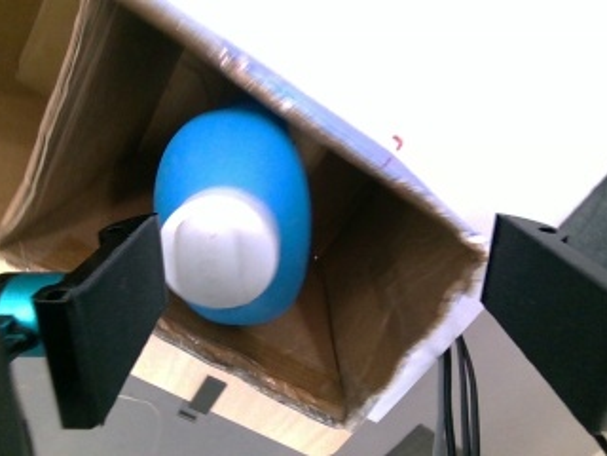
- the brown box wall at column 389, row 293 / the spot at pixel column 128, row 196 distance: 15 cm.
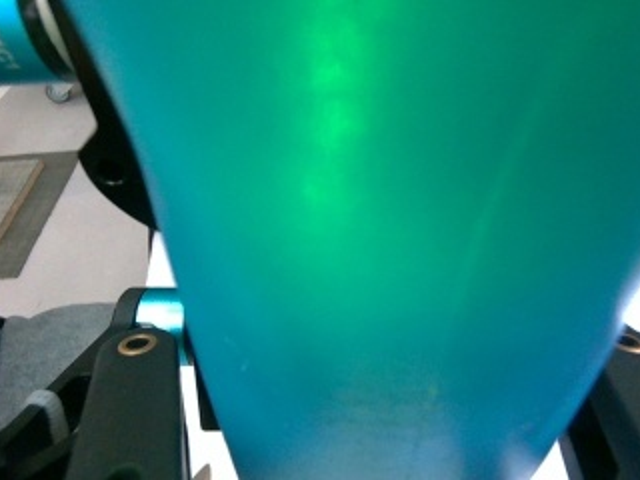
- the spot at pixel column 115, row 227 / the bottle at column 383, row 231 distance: 166 cm.
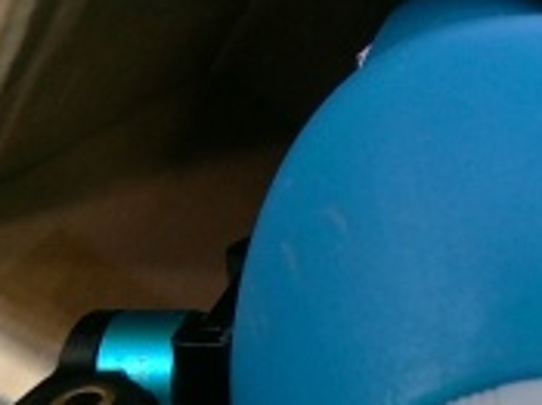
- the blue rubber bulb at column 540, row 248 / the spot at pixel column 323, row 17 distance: 19 cm.
